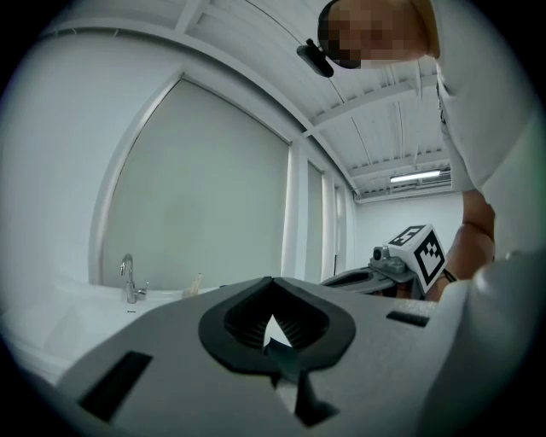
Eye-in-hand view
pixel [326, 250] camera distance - 216 centimetres
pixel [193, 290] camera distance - 58 centimetres
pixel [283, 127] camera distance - 154 centimetres
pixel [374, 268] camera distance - 16 centimetres
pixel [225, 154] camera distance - 109 centimetres
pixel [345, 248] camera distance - 266 centimetres
